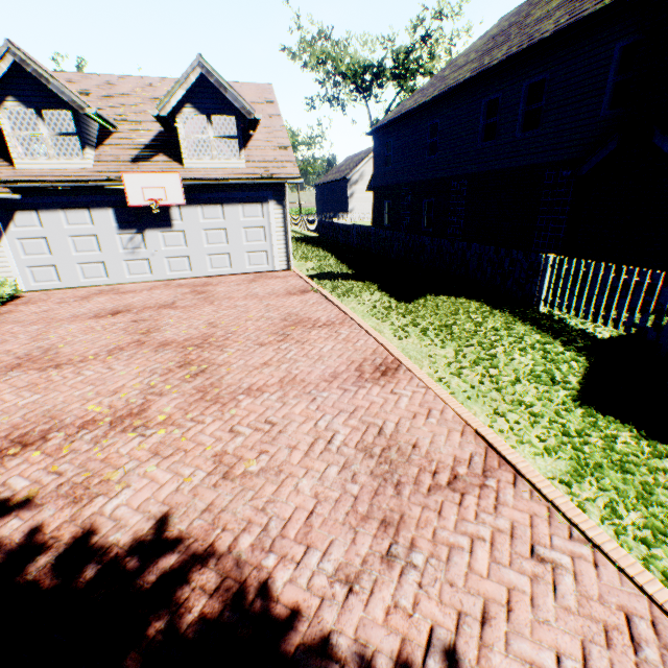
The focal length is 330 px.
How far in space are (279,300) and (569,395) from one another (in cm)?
750

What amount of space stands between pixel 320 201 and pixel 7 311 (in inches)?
2332

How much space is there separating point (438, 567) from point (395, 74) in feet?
140

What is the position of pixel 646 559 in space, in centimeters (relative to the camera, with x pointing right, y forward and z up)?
(287, 307, -208)

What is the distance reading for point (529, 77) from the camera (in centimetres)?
1105

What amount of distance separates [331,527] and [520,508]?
6.52 ft

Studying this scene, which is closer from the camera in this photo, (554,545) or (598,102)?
(554,545)

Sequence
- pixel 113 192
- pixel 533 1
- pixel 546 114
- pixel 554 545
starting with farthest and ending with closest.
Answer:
pixel 533 1 > pixel 113 192 > pixel 546 114 > pixel 554 545

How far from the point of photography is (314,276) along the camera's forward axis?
12.9 m

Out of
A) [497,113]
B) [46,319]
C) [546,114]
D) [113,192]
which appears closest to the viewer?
[46,319]

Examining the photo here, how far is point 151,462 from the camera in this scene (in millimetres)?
4062

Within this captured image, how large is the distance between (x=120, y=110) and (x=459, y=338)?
50.4 ft

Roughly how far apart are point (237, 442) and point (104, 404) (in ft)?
8.08

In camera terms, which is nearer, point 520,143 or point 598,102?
point 598,102

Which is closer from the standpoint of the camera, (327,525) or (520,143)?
(327,525)

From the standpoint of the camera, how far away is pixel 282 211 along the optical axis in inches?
518

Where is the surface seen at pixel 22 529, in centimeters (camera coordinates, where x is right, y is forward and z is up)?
(-309, 331, -194)

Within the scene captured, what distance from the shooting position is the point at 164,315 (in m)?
9.00

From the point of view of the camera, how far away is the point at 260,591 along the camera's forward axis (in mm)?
2822

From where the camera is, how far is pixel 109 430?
4625mm

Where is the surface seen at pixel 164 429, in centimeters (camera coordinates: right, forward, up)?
(-234, 461, -132)

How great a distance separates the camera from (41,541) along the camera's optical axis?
10.5 feet

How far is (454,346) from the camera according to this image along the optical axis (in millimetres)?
6699
